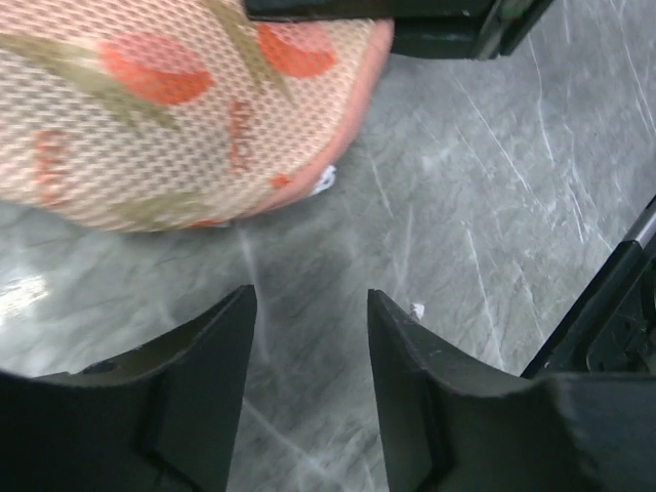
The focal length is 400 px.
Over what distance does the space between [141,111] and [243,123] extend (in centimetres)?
2.9

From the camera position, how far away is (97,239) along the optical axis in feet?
0.48

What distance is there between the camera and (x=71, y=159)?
0.344ft

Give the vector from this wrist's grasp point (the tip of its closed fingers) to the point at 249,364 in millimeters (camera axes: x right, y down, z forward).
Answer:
(-26, 30, 16)

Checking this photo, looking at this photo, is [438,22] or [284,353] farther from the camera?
[284,353]

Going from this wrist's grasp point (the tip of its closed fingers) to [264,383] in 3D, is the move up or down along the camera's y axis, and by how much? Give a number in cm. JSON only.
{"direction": "down", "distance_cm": 3.9}

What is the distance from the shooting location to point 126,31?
0.365 ft

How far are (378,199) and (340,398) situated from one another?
3.82 inches

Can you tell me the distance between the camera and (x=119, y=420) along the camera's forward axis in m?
0.05

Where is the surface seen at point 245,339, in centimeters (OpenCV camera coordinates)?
(-2.6, 2.9, 13.0)

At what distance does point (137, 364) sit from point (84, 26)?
0.09 m

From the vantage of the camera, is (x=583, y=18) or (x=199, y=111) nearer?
(x=199, y=111)

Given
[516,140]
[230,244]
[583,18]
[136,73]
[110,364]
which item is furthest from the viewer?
[583,18]

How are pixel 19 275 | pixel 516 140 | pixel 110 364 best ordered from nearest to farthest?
1. pixel 110 364
2. pixel 19 275
3. pixel 516 140

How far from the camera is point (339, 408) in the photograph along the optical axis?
7.06 inches

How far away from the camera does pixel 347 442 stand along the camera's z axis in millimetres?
179

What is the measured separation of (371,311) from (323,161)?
0.176 ft

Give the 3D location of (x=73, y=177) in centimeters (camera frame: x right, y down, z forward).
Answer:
(-6.7, -1.9, 10.6)

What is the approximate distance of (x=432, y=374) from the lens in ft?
0.23

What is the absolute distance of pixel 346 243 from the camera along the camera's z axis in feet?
0.63

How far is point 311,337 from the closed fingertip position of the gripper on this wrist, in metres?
0.04

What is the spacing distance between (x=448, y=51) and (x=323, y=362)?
0.448ft

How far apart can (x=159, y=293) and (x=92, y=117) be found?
0.233 feet

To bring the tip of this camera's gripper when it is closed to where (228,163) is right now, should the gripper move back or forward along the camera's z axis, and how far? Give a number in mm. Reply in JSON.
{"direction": "back", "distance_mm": 28}

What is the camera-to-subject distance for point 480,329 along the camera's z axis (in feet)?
0.72

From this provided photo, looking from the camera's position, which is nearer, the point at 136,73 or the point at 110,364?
the point at 110,364

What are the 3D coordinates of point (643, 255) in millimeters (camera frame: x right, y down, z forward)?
(231, 5, 289)
